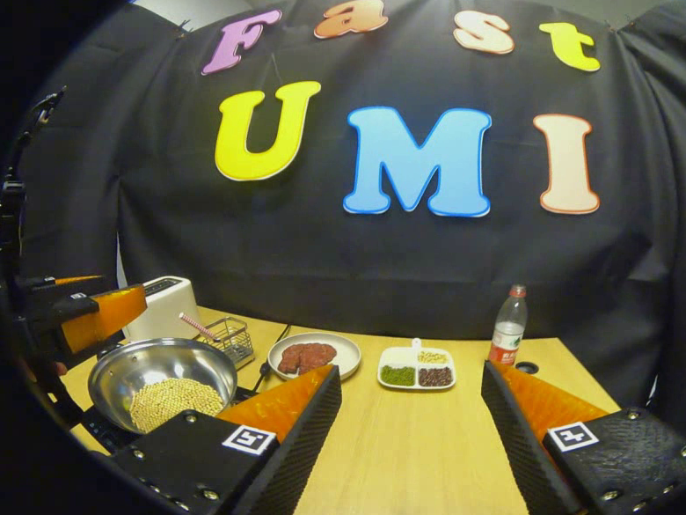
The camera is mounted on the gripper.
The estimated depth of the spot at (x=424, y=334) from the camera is 67.8 cm.
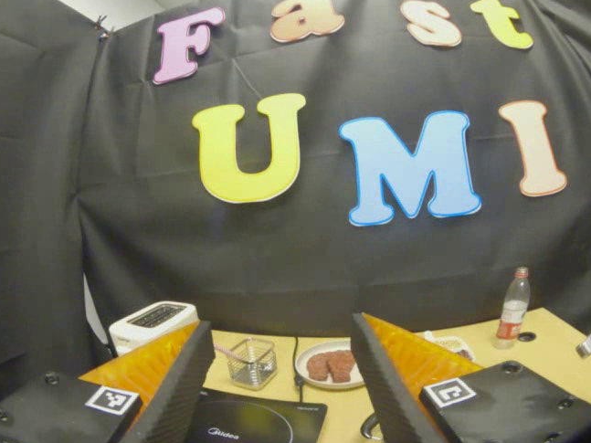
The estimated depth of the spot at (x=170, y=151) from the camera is 85.0 cm.
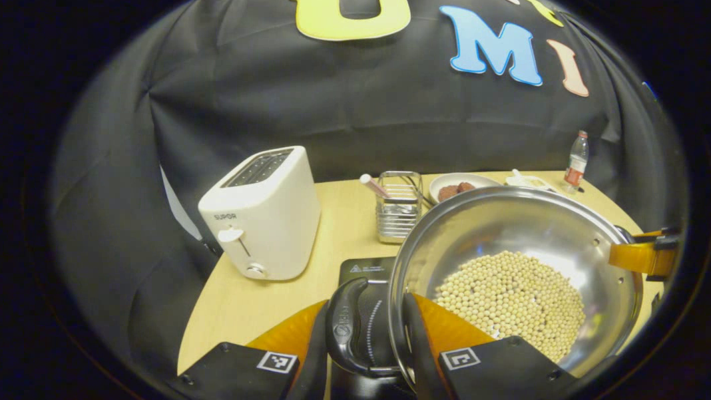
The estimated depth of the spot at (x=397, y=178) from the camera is 62.0 cm.
